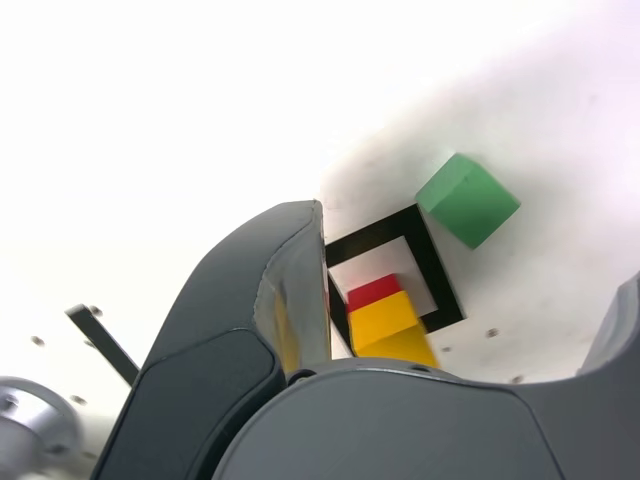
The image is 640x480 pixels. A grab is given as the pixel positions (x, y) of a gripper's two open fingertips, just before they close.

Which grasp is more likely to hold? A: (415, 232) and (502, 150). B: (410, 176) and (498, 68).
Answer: A

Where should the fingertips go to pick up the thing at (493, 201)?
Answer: [[417, 239], [506, 148]]

